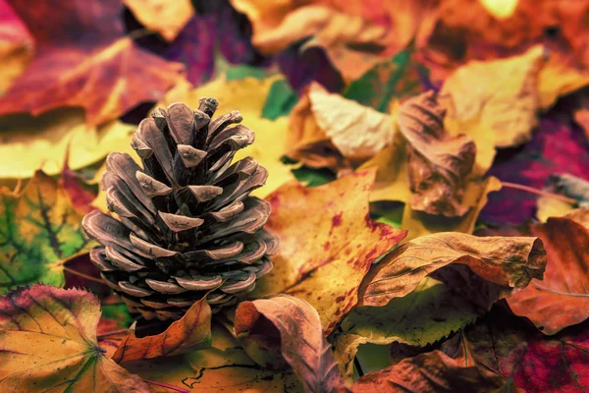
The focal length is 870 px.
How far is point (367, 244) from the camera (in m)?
0.30
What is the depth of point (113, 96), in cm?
42.6
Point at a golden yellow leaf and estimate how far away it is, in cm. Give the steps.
Location: (498, 94)
Edges: (441, 99), (537, 90)
Size in the image = sqrt((537 - 441)**2 + (99 - 90)**2) = 96 px
Real size ~ 4.5 cm
Distance from the camera = focal length * real size / size in the image = 870 * 4.5 / 96 = 40.8 cm
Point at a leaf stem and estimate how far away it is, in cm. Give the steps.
Location: (538, 192)
Edges: (501, 182), (576, 201)
Size in the image = sqrt((576 - 501)**2 + (201 - 182)**2) = 77 px
Real size ~ 3.2 cm
Distance from the camera = focal length * real size / size in the image = 870 * 3.2 / 77 = 36.2 cm
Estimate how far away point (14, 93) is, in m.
0.42
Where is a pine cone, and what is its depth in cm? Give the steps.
Location: (183, 214)
Edges: (161, 318), (206, 98)
Size in the image = sqrt((206 - 161)**2 + (318 - 98)**2) = 225 px
Real size ~ 7.6 cm
Distance from the camera = focal length * real size / size in the image = 870 * 7.6 / 225 = 29.4 cm
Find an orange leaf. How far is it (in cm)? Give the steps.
Location: (326, 244)
Edges: (308, 301), (348, 175)
Size in the image = sqrt((348 - 308)**2 + (301 - 175)**2) = 132 px
Real size ~ 4.8 cm
Distance from the camera = focal length * real size / size in the image = 870 * 4.8 / 132 = 31.6 cm
